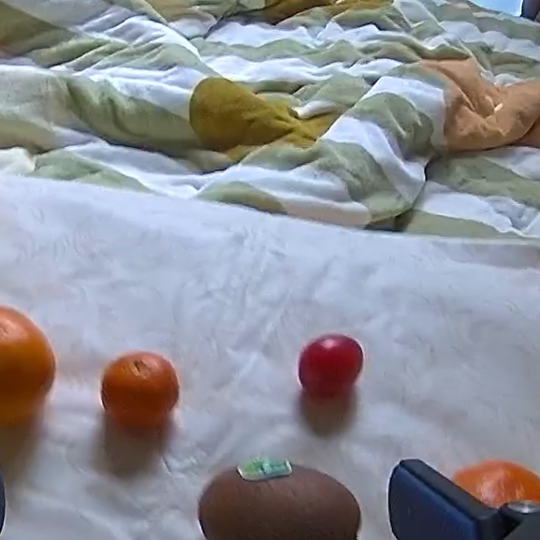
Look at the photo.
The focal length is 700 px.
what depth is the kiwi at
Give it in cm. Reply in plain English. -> 24.6 cm from the camera.
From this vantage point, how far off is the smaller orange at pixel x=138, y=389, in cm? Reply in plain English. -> Depth: 30.0 cm.
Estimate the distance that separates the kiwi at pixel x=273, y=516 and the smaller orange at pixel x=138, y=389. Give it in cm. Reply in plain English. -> They're about 8.6 cm apart.
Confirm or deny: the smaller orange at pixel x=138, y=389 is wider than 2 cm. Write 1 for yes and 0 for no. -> 1
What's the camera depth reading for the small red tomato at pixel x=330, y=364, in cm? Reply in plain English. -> Approximately 31.5 cm.
